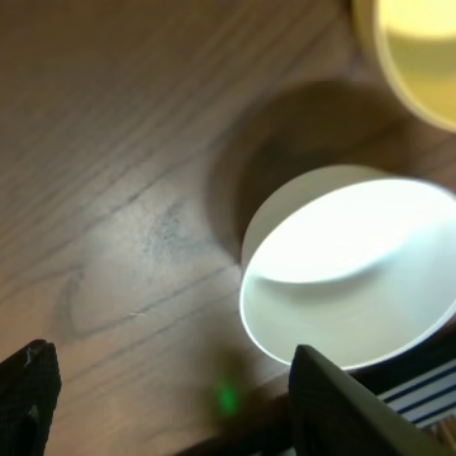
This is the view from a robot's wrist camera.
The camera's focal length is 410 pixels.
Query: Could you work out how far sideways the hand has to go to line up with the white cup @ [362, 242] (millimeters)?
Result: 116 mm to the right to line up with the white cup @ [362, 242].
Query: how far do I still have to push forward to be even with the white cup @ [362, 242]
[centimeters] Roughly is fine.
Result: 15 cm or so.
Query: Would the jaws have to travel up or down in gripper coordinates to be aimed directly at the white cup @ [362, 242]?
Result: In the gripper's own frame, pointing straight at the white cup @ [362, 242] requires the gripper to move down.
